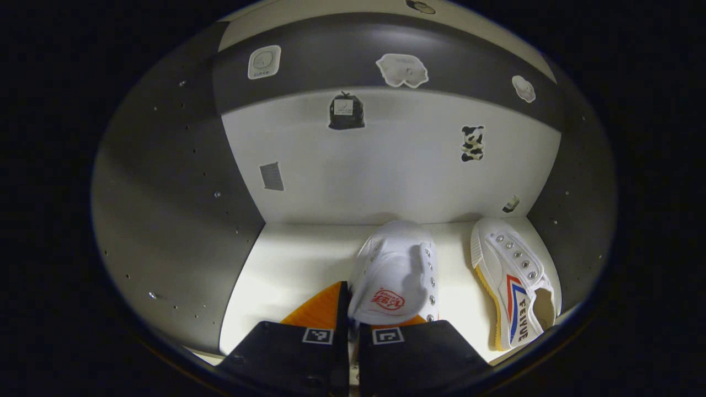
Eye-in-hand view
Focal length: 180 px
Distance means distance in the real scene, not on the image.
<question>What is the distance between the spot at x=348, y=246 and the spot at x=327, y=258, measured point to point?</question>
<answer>around 0.033 meters</answer>
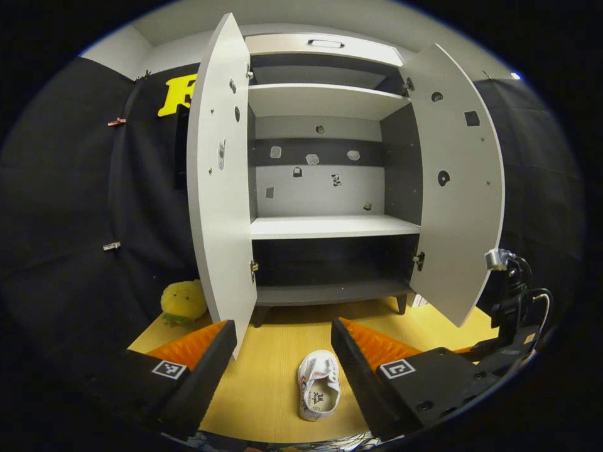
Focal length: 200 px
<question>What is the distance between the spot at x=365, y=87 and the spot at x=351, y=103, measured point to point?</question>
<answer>around 0.221 meters</answer>
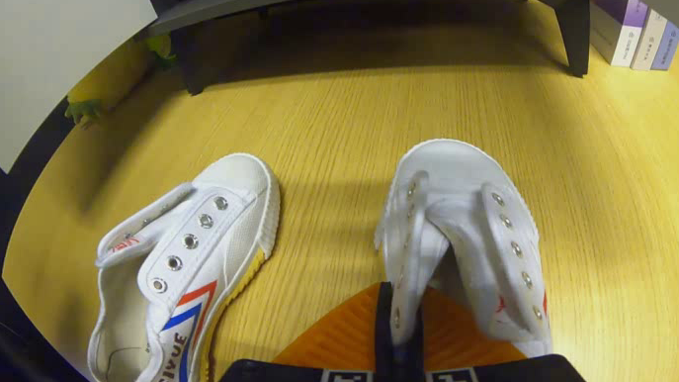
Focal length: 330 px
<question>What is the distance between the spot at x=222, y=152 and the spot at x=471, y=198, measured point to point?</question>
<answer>around 0.234 meters</answer>
